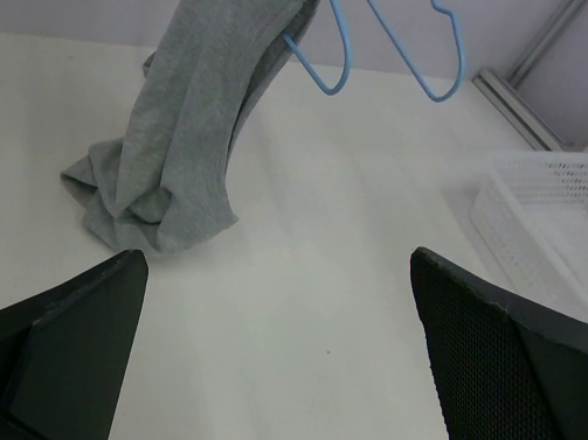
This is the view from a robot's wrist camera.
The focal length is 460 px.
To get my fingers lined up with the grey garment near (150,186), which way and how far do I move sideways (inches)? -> It's 5.0 in left.
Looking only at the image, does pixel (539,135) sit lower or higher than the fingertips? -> In the image, pixel (539,135) appears higher than the fingertips.
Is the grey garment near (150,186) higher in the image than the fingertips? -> Yes.
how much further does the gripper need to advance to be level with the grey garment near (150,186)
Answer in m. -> Around 0.231 m to go.
